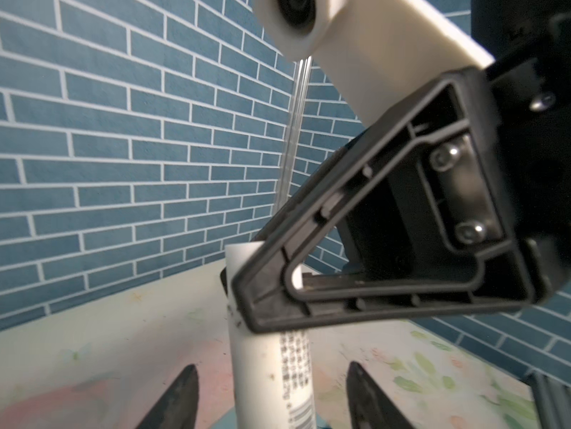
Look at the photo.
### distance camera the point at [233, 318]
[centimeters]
about 7.0 centimetres

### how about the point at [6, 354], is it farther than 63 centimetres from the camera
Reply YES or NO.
NO

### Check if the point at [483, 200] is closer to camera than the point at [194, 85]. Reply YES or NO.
YES

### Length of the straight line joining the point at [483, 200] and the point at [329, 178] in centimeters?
about 4.6 centimetres

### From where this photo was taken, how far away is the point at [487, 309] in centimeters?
about 7.6 centimetres

